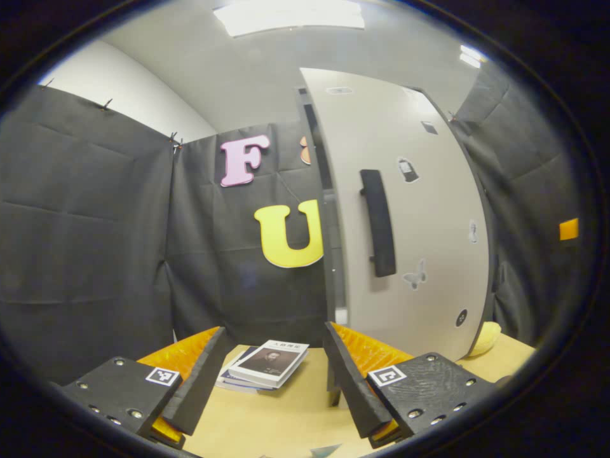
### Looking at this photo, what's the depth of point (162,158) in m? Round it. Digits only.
0.89

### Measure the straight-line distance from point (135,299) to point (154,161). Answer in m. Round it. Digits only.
0.83

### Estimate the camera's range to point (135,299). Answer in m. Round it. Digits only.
0.59

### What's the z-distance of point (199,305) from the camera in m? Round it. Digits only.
0.83

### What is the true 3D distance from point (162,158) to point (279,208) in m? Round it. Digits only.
0.78

